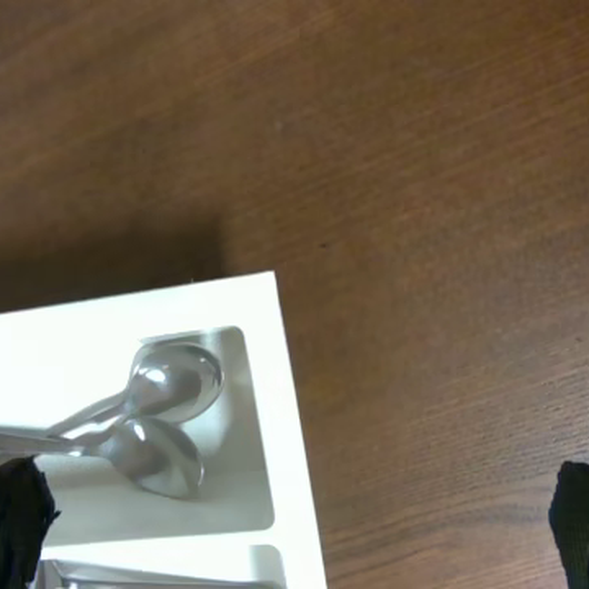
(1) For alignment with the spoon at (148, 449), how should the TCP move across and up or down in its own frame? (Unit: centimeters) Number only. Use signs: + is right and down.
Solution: -7.7, 11.8
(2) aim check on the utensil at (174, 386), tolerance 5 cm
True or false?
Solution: false
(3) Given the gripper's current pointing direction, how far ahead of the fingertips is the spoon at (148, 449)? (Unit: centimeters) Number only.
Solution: 14.5
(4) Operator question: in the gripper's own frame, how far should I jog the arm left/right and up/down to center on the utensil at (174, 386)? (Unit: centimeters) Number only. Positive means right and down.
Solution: -6.3, 8.6
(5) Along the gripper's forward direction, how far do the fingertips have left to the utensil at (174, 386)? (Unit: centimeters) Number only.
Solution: 15.5
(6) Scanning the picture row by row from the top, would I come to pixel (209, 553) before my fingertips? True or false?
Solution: false
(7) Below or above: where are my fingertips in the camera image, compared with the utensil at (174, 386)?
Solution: below
